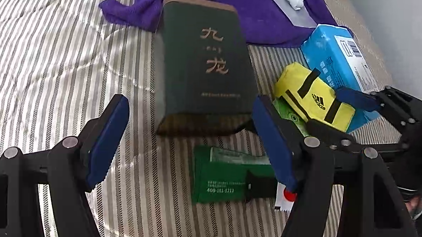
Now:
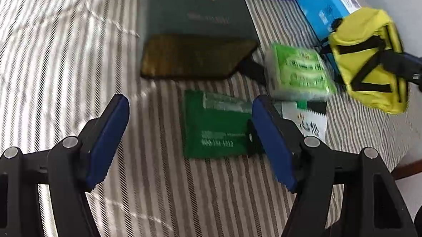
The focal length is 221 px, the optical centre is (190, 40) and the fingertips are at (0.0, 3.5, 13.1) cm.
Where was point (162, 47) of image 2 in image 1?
[177, 117]
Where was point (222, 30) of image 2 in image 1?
[230, 107]
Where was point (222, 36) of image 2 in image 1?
[230, 112]
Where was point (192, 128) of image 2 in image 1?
[199, 178]
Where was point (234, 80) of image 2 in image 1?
[238, 136]
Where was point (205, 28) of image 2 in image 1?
[216, 105]
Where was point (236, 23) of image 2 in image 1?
[243, 95]
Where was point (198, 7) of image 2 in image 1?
[211, 84]
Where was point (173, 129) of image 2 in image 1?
[183, 177]
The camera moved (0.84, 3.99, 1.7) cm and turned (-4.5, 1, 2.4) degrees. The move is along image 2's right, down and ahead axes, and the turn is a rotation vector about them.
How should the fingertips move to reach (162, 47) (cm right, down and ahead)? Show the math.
In image 1: (177, 117)
Lens distortion: too large to triangulate
Depth ≈ 13.5 cm
Right of the camera = (x - centre x) × depth / focal length = (162 - 190) × 13.5 / 221 = -1.7 cm
Down from the camera = (y - centre y) × depth / focal length = (47 - 40) × 13.5 / 221 = 0.4 cm
Offset = (right, down, depth) - fingertips = (-1.7, 0.4, 13.5) - (0.0, 3.5, 13.1) = (-1.7, -3.1, 0.4) cm
Between the fingers? no
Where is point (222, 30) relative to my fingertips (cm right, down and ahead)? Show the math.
In image 1: (230, 107)
Lens distortion: small
With the camera's turn undone = (230, 107) rotated by (4.5, -1, -2.4) degrees = (228, 87)
Shift in y = 87 - 30 = 57 px
Pixels from centre = 87 - 40 = 47 px
Depth = (focal length × move down - pixels from centre × move ahead) / shift = (221 × 3.99 - 47 × 1.7) / 57 = (881.79 - 79.9) / 57 = 801.89 / 57 = 14.1 cm
Right of the camera = (x - centre x) × depth / focal length = (222 - 190) × 14.1 / 221 = 2.0 cm
Down from the camera = (y - centre y) × depth / focal length = (30 - 40) × 14.1 / 221 = -0.6 cm
Offset = (right, down, depth) - fingertips = (2.0, -0.6, 14.1) - (0.0, 3.5, 13.1) = (2.0, -4.1, 1.0) cm
Between the fingers? no
